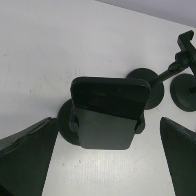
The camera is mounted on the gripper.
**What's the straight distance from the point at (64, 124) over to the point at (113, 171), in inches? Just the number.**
6.1

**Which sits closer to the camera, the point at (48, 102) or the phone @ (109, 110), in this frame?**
phone @ (109, 110)

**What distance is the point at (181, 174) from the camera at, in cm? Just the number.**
9.9

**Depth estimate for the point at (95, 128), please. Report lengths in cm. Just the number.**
20.6

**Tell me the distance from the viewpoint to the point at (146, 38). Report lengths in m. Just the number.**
0.520

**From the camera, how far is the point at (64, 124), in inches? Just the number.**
15.5

